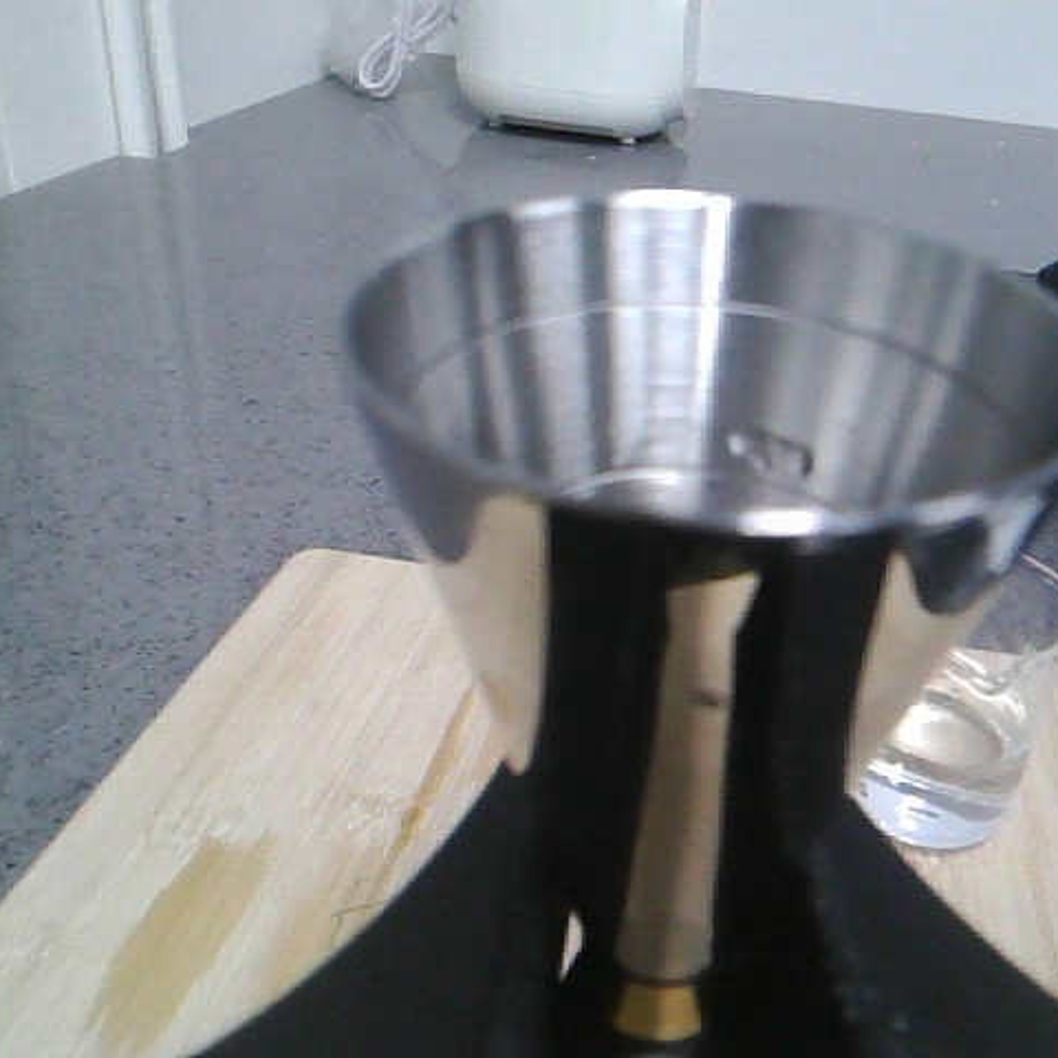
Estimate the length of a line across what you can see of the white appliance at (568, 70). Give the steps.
Real size ≈ 20.9 cm
Edge pixels: (457, 70), (693, 70)
Size in the image = 693 - 457 = 236 px
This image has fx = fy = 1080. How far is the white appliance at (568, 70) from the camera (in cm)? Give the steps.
Distance = focal length · real size / size in the image = 1080 · 20.9 / 236 = 95.6 cm
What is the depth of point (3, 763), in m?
0.280
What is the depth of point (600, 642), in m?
0.065
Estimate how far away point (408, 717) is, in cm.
28.3
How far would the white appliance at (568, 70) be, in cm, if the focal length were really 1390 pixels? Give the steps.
Distance = focal length · real size / size in the image = 1390 · 20.9 / 236 = 123.1 cm
